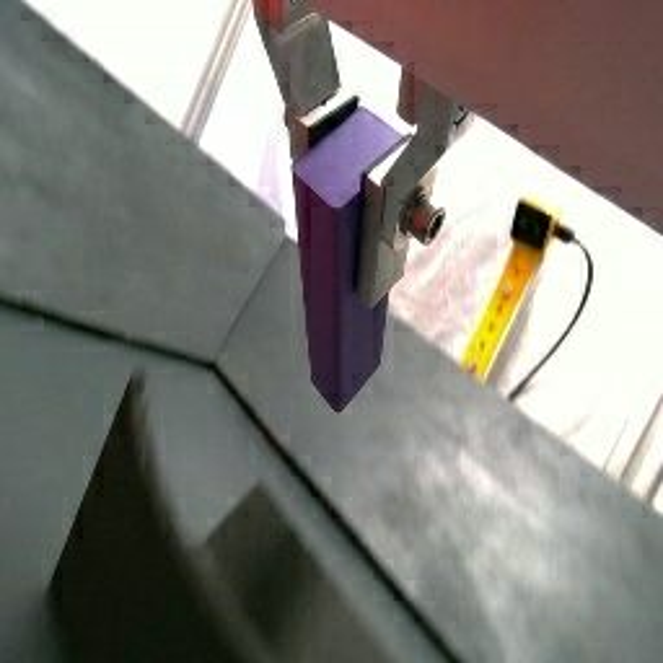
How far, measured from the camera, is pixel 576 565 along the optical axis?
314mm

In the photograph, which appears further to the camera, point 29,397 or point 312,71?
point 29,397

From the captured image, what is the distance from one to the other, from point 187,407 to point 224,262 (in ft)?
0.602

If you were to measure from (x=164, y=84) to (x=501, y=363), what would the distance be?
904 millimetres

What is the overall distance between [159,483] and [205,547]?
0.305 feet

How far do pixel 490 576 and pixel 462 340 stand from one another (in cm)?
28.7

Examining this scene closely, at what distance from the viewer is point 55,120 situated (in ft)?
1.148

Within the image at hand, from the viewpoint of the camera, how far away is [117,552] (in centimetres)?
14.2

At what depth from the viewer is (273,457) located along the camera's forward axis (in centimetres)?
38.4

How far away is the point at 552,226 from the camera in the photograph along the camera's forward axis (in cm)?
45.2

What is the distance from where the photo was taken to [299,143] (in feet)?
0.391

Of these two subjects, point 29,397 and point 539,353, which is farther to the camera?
point 539,353

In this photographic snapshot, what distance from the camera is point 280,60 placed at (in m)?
0.106

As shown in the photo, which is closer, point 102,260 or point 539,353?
point 102,260

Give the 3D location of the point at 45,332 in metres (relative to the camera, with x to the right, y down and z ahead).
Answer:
(-0.214, -0.001, 0.309)

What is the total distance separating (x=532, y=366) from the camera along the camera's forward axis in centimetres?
50.6

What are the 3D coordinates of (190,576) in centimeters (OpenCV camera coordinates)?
(-4.0, 5.5, 12.1)

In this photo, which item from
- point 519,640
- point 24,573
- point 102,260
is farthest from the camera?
point 102,260

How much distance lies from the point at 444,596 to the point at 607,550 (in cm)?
13.8

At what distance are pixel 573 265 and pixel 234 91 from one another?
765 millimetres

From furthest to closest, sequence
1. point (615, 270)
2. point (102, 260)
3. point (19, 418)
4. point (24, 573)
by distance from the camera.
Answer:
1. point (615, 270)
2. point (102, 260)
3. point (19, 418)
4. point (24, 573)

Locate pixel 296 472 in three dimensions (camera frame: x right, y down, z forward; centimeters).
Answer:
(-2.6, 9.8, 38.3)

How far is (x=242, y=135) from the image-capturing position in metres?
0.889
